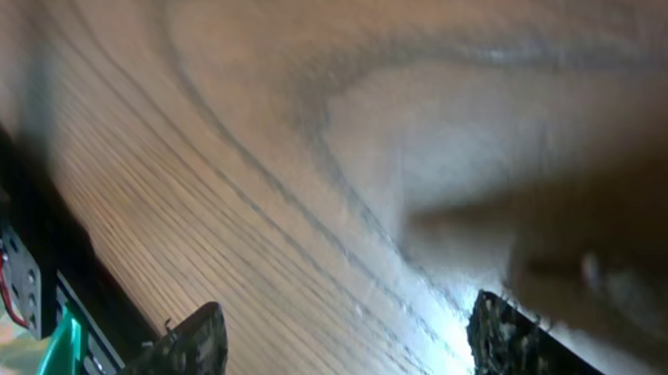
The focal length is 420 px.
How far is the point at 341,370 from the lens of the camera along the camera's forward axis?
144 mm

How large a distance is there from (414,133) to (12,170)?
13.65 inches

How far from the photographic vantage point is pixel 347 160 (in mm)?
128

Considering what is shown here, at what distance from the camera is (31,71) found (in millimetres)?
286

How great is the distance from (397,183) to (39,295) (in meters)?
0.255

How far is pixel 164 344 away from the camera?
7.9cm

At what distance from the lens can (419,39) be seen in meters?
0.107

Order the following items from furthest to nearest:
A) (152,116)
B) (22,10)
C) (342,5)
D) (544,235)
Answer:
(22,10) > (152,116) > (342,5) > (544,235)

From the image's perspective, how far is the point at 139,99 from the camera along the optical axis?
200mm

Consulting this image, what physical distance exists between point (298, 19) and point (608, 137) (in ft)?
0.302

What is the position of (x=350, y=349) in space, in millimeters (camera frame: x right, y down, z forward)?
(5, 54, 140)

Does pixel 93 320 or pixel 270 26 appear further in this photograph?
pixel 93 320

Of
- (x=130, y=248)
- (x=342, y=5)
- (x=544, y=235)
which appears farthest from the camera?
(x=130, y=248)

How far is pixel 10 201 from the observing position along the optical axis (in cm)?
29.2

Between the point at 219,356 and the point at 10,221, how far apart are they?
0.258 meters

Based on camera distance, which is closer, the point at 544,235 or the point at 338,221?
the point at 544,235

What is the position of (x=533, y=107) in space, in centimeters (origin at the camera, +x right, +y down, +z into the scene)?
(4.5, -1.8, 9.3)

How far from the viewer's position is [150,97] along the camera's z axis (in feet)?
0.636

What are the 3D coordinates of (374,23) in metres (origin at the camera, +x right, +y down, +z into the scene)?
(0.011, -0.045, 0.114)

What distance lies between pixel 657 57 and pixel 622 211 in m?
0.031

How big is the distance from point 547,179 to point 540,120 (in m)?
0.013

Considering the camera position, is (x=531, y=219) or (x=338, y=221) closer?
(x=531, y=219)

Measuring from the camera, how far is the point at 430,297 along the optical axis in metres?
0.117
